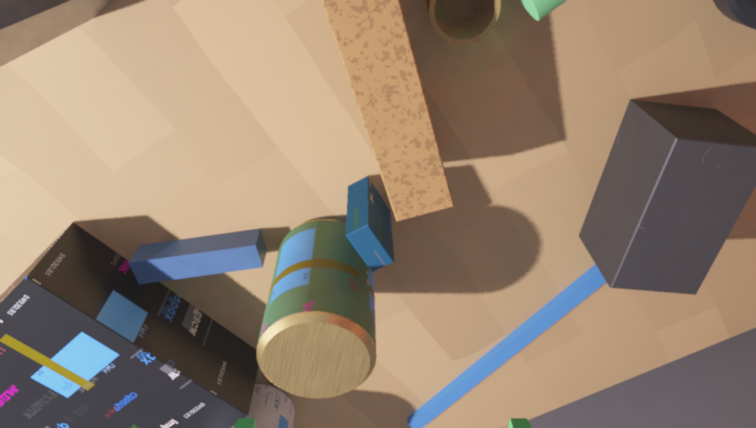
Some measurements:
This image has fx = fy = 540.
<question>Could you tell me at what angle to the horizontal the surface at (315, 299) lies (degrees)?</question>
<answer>90</answer>
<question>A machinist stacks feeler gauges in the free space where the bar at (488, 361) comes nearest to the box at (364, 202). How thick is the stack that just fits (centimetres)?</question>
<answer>16.3</answer>
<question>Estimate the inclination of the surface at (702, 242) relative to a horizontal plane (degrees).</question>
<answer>0</answer>
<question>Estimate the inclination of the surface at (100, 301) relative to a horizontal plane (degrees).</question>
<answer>90</answer>
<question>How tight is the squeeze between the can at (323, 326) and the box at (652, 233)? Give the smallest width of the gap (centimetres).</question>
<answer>16.0</answer>
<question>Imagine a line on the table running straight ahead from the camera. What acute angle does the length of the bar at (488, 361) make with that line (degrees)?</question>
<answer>41</answer>
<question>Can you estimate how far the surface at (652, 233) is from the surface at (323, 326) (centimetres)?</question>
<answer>21.4</answer>
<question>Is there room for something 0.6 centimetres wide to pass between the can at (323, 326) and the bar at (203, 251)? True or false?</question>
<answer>True</answer>
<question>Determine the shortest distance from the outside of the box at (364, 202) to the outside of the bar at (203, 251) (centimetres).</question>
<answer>7.6</answer>
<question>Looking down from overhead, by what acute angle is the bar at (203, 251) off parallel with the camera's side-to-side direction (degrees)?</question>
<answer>9</answer>
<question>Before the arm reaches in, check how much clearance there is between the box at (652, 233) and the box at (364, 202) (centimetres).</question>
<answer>14.9</answer>
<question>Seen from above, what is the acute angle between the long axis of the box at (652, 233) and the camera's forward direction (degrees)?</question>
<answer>9</answer>
